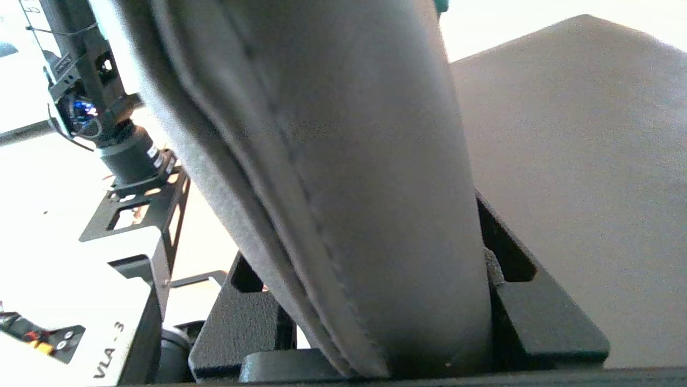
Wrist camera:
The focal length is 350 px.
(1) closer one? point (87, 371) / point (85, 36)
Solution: point (87, 371)
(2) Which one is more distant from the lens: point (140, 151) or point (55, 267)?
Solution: point (140, 151)
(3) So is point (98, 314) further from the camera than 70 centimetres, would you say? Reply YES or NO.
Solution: NO.
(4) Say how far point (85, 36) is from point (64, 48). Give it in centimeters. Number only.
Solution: 2.8
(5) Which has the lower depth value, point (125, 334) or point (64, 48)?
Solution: point (125, 334)
